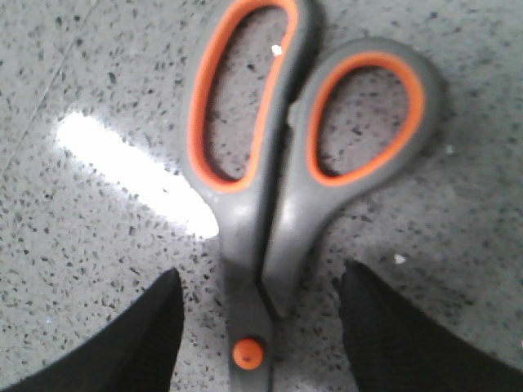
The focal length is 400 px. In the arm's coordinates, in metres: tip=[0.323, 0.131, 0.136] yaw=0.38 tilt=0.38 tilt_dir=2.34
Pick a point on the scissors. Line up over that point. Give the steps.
Scissors: pixel (270, 232)
Spot straight below the gripper: (272, 283)
Error right in the picture ≈ -0.001 m
Error up in the picture ≈ 0.017 m
Picture right, in the arm's axes = (cos(yaw), sin(yaw)) = (cos(0.38), sin(0.38)) = (0.929, 0.371)
Picture up, in the arm's axes = (-sin(yaw), cos(yaw)) = (-0.371, 0.929)
Move = error right * picture right + error up * picture up = -0.001 * (0.929, 0.371) + 0.017 * (-0.371, 0.929) = (-0.007, 0.015) m
Goal = tip + move = (0.323, 0.131) + (-0.007, 0.015) = (0.316, 0.146) m
Distance to move = sqrt((-0.007)^2 + 0.015^2) = 0.017 m
Already lined up (within 0.02 m)? 0.017 < 0.02, so yes
